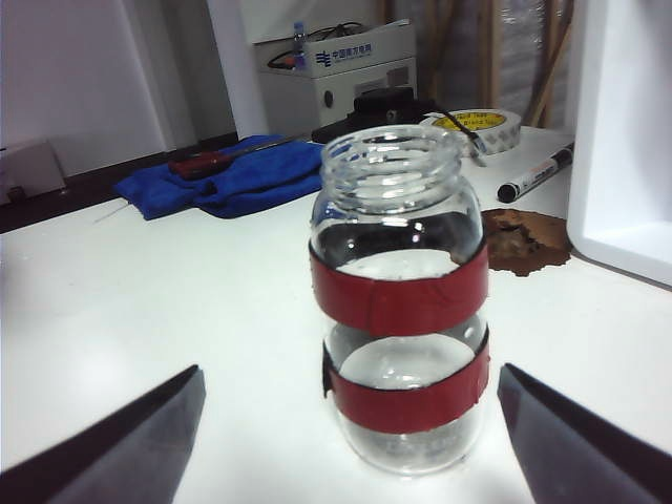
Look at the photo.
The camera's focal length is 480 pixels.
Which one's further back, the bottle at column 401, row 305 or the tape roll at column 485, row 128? the tape roll
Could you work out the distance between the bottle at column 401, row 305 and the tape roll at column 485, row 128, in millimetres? approximately 445 mm
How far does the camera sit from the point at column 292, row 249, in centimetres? approximately 38.0 cm
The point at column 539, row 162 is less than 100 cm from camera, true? yes
